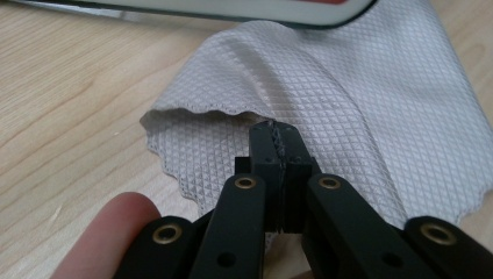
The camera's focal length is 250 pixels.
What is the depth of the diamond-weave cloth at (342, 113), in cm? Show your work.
True size ≈ 16.2 cm
Endpoints: (147, 113), (483, 113)
Size in the image = 483 - 147 = 336 px
Distance from the camera = focal length × true size / size in the image = 250 × 16.2 / 336 = 12.1 cm
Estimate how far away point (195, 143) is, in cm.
9.9
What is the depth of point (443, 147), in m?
0.12
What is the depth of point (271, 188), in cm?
7.8
